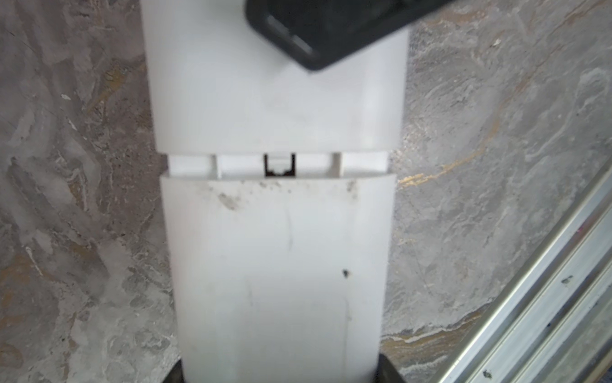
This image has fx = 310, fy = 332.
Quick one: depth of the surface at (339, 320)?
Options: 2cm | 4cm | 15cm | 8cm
8cm
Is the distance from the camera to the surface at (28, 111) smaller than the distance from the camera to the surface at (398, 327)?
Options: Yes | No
Yes
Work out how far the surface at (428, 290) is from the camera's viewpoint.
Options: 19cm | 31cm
19cm
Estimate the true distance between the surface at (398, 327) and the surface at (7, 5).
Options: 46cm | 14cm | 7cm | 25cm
25cm
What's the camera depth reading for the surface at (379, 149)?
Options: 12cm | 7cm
7cm
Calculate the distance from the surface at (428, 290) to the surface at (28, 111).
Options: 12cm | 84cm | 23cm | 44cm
23cm
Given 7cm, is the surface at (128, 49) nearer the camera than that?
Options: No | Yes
No
